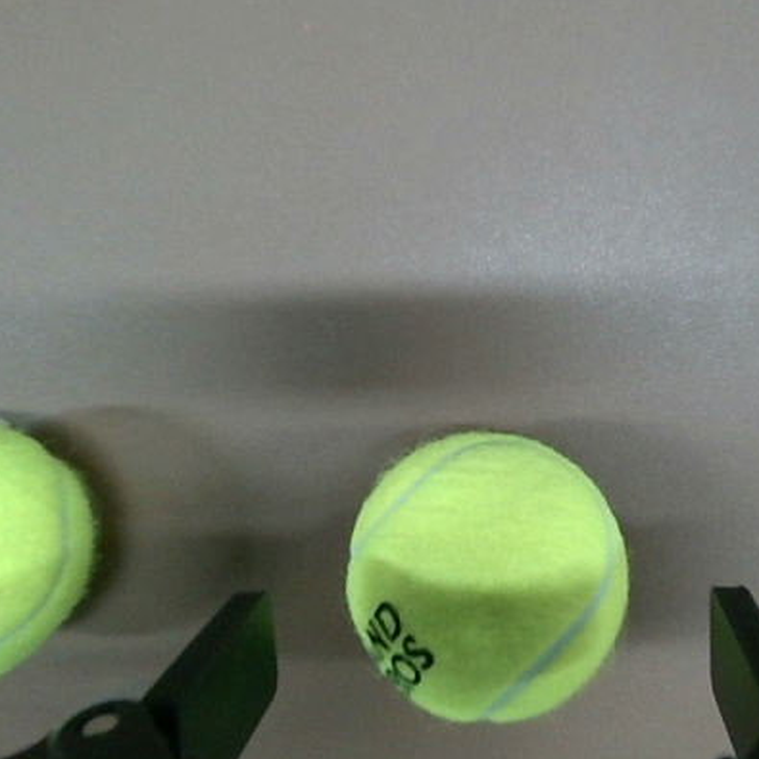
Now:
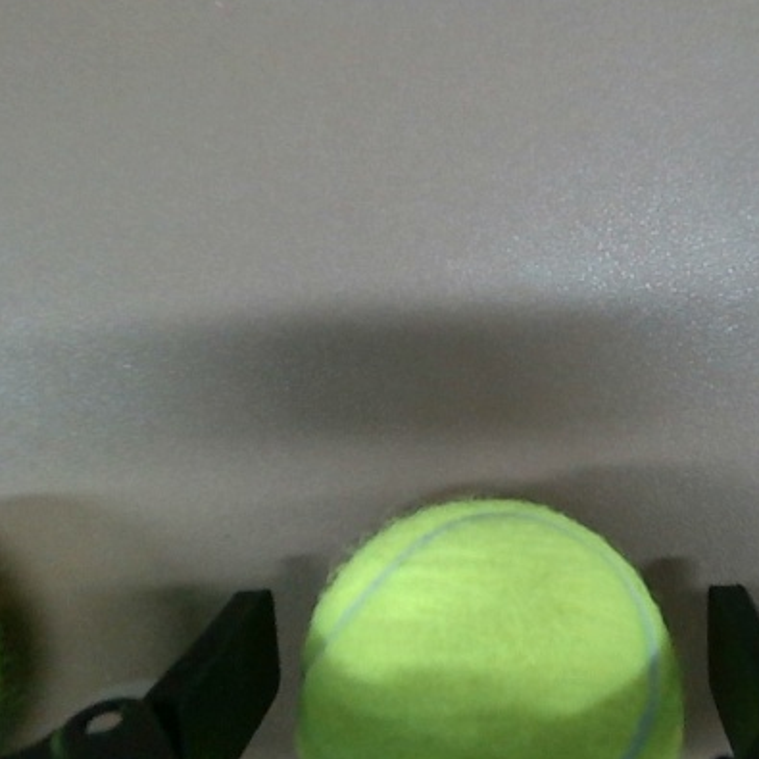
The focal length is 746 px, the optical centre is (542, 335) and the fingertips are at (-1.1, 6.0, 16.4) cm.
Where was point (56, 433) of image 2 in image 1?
[137, 362]
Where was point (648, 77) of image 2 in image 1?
[635, 94]
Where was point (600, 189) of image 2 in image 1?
[595, 204]
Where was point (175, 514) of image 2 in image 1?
[237, 429]
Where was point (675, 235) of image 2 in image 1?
[650, 246]
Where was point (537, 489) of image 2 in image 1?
[530, 431]
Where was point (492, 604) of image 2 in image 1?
[506, 499]
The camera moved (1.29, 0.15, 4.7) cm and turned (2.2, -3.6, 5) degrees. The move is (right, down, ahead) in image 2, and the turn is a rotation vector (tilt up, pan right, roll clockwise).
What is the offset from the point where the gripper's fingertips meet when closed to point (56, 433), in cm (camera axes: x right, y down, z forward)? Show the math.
Same point in image 1: (137, 362)
Lens distortion: small
Without the rotation = (137, 362) rotated by (-2.2, 3.6, -5) degrees = (200, 422)
Shift in x = 200 − 56 = 144 px
Pixels from centre = 200 − 542 = -342 px
Depth = (focal length × move right − pixels from centre × move ahead) / shift = (746 × 1.29 − (-342) × 4.7) / 144 = (962.34 − (-1607.4)) / 144 = 2569.74 / 144 = 17.8 cm
Right of the camera = (x − centre x) × depth / focal length = (56 − 542) × 17.8 / 746 = -11.6 cm
Down from the camera = (y − centre y) × depth / focal length = (433 − 335) × 17.8 / 746 = 2.3 cm
Offset = (right, down, depth) − fingertips = (-11.6, 2.3, 17.8) − (-1.1, 6.0, 16.4) = (-10.5, -3.7, 1.4) cm
Between the fingers? no
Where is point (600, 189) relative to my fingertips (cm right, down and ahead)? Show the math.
Same point in image 1: (595, 204)
Lens distortion: small
Without the rotation = (595, 204) rotated by (-2.2, 3.6, -5) degrees = (631, 226)
Shift in y = 226 − 189 = 37 px
Pixels from centre = 226 − 335 = -109 px
Depth = (focal length × move down − pixels from centre × move ahead) / shift = (746 × 0.15 − (-109) × 4.7) / 37 = (111.9 − (-512.3)) / 37 = 624.2 / 37 = 16.9 cm
Right of the camera = (x − centre x) × depth / focal length = (600 − 542) × 16.9 / 746 = 1.3 cm
Down from the camera = (y − centre y) × depth / focal length = (189 − 335) × 16.9 / 746 = -3.3 cm
Offset = (right, down, depth) − fingertips = (1.3, -3.3, 16.9) − (-1.1, 6.0, 16.4) = (2.4, -9.3, 0.5) cm
Between the fingers? no
